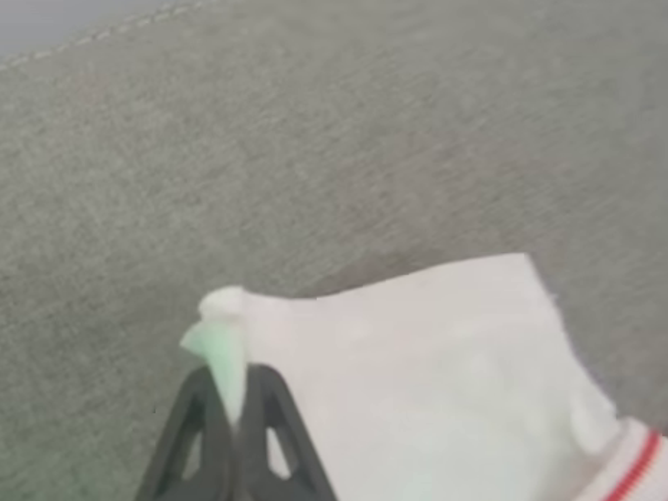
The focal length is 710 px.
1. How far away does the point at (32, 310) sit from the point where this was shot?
Roughly 0.154 meters.
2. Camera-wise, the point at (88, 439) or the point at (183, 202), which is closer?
The point at (88, 439) is the nearer one.
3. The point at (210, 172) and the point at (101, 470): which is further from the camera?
The point at (210, 172) is deeper.
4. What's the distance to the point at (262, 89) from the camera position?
I'd say 0.200 meters.
